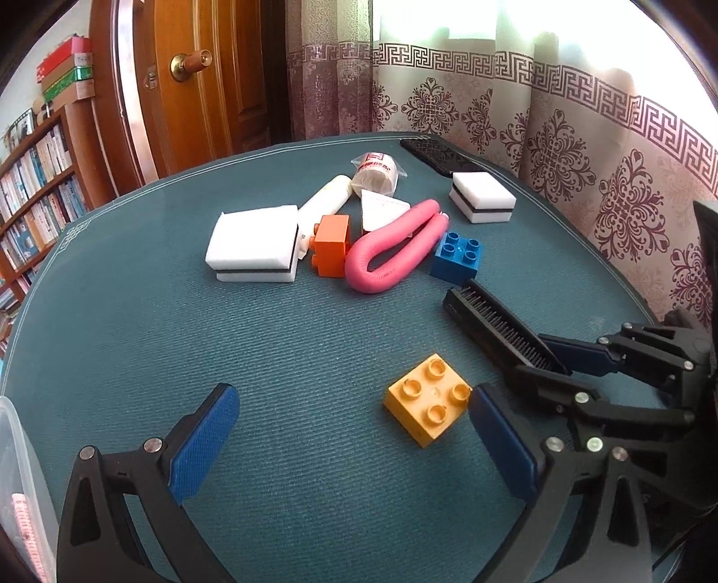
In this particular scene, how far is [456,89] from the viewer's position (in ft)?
1.247

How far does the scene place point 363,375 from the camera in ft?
0.465

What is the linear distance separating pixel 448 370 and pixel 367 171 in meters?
0.181

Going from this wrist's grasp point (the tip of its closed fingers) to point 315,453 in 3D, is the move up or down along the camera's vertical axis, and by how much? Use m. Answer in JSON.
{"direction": "down", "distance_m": 0.033}

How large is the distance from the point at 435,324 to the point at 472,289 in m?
0.033

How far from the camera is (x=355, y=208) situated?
0.246 meters

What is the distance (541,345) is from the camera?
5.26 inches

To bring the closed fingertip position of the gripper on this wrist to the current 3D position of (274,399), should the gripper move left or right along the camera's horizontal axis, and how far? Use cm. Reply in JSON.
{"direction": "left", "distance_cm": 4.0}

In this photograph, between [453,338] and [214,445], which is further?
[453,338]

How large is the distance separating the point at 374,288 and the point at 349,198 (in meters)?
0.117

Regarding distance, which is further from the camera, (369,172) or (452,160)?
(452,160)

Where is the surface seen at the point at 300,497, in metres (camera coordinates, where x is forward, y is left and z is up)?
(0.100, 0.024, -0.085)

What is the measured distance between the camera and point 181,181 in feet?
1.111

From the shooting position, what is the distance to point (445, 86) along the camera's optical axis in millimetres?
398

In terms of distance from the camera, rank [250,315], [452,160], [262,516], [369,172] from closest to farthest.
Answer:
[262,516], [250,315], [369,172], [452,160]

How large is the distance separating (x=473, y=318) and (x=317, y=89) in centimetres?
62.5

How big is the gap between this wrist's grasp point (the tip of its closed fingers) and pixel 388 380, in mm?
21

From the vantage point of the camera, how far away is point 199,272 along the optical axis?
19.4 centimetres

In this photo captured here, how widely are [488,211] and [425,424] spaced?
0.647ft

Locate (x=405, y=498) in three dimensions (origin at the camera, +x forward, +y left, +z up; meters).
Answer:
(0.100, -0.023, -0.086)

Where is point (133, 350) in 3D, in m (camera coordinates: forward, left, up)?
(0.145, 0.153, -0.031)

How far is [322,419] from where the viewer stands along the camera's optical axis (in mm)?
126

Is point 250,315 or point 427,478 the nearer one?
point 427,478

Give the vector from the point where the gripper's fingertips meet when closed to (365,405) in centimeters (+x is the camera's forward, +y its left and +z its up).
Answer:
(0.0, -0.6, -1.4)

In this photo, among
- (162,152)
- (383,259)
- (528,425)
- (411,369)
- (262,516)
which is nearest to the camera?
(528,425)

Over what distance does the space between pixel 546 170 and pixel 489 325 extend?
1.018ft

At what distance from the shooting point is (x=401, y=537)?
8.7 cm
